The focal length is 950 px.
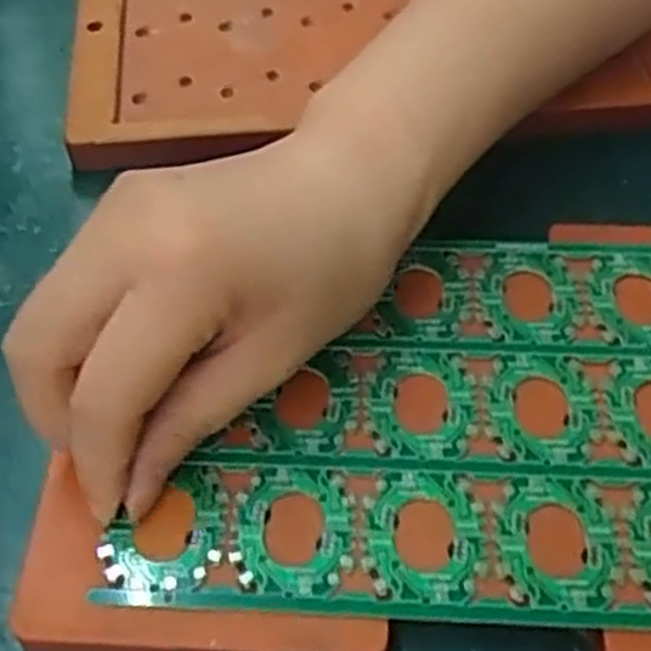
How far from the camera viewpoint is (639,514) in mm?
256

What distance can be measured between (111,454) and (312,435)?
0.061 metres

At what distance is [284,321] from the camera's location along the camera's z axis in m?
0.244

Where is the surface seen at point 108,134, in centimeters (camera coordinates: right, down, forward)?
(-7.9, -7.0, 33.9)

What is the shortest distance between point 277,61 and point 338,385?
152mm

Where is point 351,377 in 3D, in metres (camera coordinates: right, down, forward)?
(0.008, 0.015, 0.281)

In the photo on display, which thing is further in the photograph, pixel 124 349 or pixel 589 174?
pixel 589 174

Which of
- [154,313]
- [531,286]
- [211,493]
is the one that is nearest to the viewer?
[154,313]

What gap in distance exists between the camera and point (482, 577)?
0.247m

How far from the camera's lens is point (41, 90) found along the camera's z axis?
370mm

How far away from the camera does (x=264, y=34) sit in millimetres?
376

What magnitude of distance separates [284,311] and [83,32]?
189 millimetres

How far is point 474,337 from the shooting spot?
288mm

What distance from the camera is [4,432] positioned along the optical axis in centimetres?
28.7

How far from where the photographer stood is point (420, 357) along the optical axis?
284 mm

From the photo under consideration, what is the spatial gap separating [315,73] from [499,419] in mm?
164

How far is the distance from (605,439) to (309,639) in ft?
0.321

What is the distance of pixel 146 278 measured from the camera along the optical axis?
22.3cm

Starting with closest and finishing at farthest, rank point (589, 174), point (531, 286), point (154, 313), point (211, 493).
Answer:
point (154, 313) → point (211, 493) → point (531, 286) → point (589, 174)

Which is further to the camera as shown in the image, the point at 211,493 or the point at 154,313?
the point at 211,493

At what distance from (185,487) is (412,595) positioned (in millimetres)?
66

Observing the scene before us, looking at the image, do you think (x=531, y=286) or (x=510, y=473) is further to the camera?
(x=531, y=286)

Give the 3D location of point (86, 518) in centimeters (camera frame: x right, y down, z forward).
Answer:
(-6.4, 5.1, 25.7)
